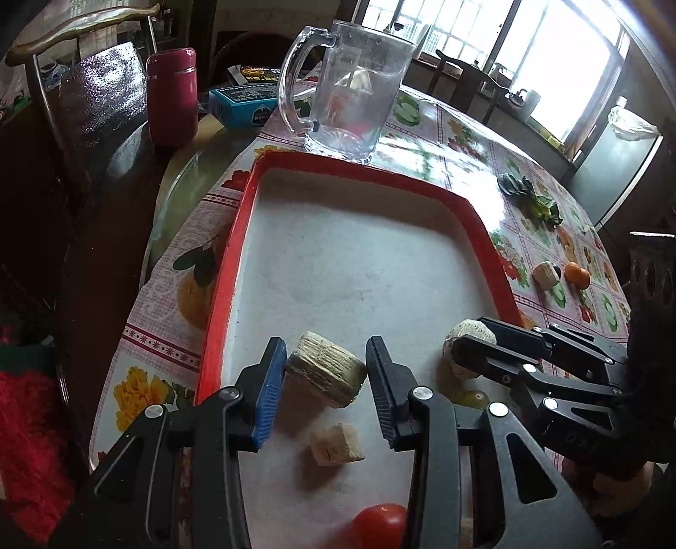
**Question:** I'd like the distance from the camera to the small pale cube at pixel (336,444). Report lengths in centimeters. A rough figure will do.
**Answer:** 10 cm

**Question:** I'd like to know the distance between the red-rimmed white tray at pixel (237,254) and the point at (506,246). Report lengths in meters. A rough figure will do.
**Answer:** 0.30 m

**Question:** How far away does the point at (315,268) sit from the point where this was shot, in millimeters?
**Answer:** 175 mm

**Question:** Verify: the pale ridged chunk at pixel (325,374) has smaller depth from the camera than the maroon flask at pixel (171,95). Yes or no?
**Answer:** yes

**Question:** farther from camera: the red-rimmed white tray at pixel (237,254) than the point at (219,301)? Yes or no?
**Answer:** yes

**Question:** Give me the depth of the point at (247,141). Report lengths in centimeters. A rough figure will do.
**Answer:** 26 cm

